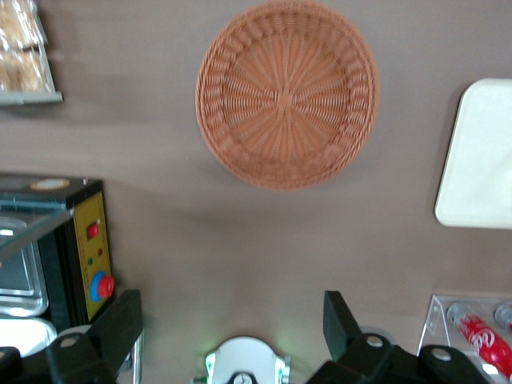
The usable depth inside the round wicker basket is 48 mm.
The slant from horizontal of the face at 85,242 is 90 deg.
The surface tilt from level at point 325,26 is 60 deg.
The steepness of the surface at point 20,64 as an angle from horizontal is 9 deg.
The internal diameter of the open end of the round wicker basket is 274 mm.
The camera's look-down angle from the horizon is 72 deg.
